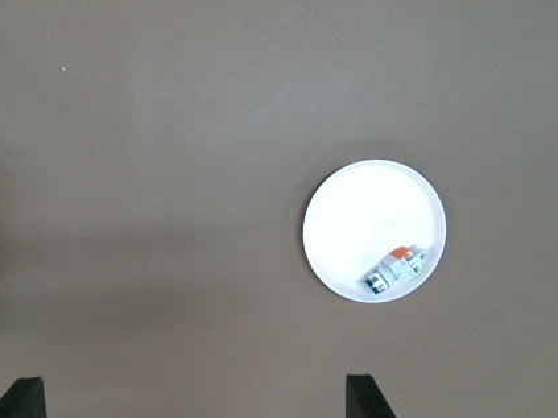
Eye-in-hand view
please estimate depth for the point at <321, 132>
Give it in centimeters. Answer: approx. 66.0 centimeters
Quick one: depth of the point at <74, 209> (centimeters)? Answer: approx. 63.2 centimeters
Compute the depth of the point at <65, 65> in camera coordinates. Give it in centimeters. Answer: approx. 61.2 centimeters
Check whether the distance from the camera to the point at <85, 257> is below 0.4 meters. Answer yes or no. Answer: no
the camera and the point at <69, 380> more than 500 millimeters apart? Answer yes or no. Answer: yes
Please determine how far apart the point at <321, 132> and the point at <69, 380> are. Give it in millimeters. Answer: approx. 464 millimeters
